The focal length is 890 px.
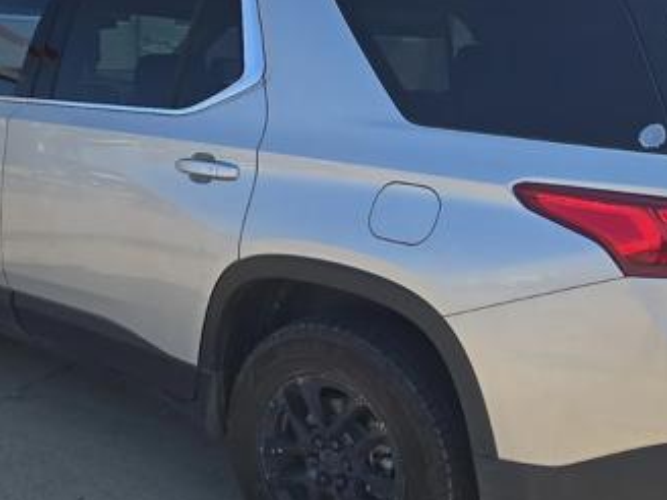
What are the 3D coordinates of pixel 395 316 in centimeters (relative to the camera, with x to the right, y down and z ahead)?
(18, 19, 252)

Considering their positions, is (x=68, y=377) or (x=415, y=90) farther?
(x=68, y=377)

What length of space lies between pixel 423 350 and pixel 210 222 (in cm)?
80

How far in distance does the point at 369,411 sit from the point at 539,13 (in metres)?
1.20

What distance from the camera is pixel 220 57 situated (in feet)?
9.59

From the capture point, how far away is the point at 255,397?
110 inches

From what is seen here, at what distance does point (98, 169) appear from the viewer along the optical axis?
3102 mm

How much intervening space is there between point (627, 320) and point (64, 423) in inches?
101

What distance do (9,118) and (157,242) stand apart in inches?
38.0

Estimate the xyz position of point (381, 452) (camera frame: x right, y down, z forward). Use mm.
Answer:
(139, 587, 2566)

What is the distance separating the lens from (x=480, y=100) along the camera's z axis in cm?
236

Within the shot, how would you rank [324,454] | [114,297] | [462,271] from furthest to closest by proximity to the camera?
[114,297]
[324,454]
[462,271]

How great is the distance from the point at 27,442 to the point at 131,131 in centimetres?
141

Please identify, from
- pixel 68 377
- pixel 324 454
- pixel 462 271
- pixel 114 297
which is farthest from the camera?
pixel 68 377

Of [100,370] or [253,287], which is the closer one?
[253,287]

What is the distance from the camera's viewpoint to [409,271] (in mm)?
2316

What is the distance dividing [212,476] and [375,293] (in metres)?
1.40

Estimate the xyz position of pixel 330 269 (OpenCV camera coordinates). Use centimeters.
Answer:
(-1, 5, 249)

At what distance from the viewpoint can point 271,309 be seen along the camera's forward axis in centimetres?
290

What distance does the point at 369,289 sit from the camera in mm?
2412

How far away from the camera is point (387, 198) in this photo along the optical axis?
7.84ft

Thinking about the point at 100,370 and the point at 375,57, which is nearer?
the point at 375,57

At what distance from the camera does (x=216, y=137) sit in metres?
2.80
